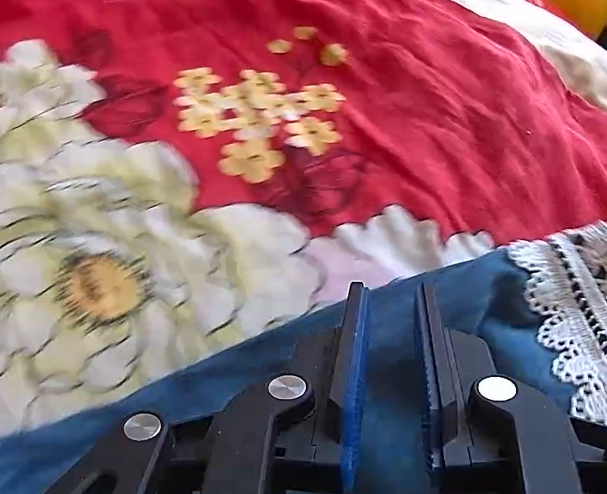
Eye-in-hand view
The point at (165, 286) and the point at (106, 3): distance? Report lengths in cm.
Approximately 23.7 centimetres.
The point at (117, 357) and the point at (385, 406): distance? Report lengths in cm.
Approximately 10.1 centimetres.
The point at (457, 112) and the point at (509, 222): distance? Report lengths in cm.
Approximately 7.4 centimetres.
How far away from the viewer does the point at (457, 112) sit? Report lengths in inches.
Maybe 9.7 inches.
